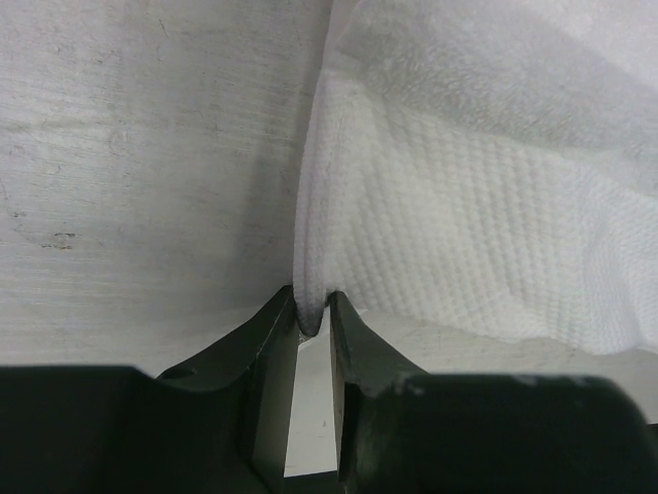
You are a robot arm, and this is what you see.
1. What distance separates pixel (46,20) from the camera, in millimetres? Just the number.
91
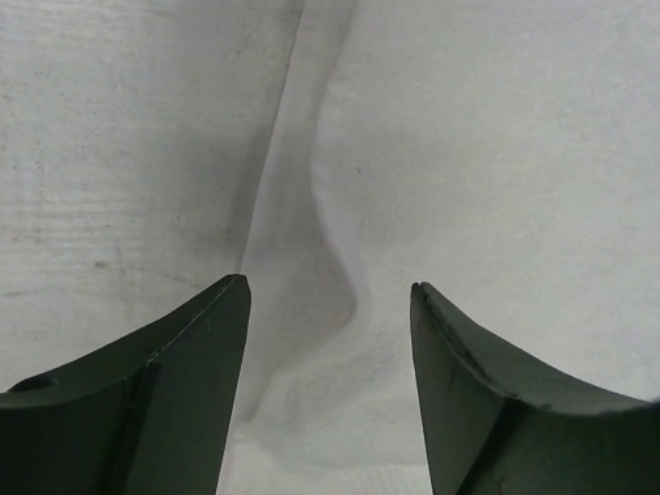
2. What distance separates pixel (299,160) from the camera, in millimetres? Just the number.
182
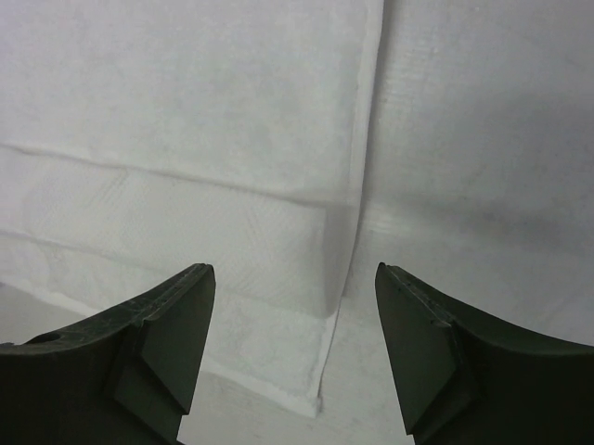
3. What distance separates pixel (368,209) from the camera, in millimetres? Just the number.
219
